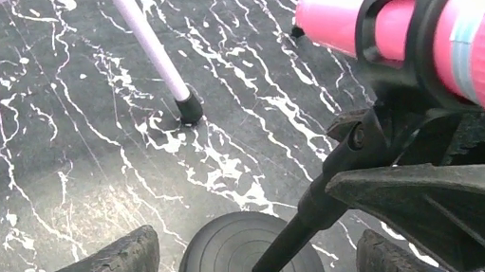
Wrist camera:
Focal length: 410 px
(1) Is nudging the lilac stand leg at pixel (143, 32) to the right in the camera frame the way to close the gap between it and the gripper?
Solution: yes
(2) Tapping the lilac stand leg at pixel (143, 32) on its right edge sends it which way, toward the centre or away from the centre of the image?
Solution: away from the centre
